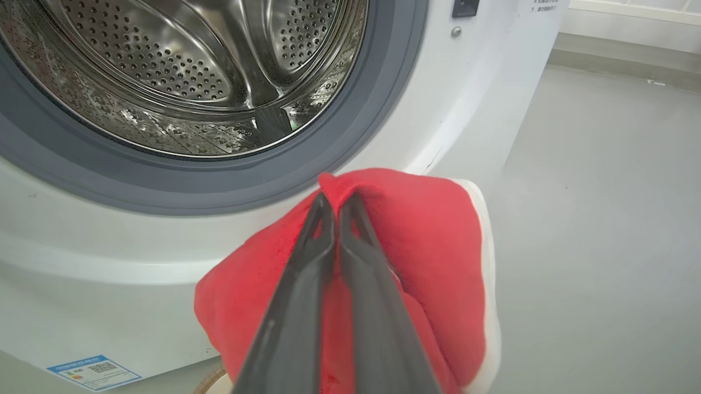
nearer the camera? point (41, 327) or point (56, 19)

Point (41, 327)

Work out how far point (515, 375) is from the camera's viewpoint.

0.475 m

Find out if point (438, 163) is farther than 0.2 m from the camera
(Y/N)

Y

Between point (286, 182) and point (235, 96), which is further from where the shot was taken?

Point (235, 96)

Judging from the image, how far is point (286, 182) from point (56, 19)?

0.499 m

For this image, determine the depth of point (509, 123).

0.325 m

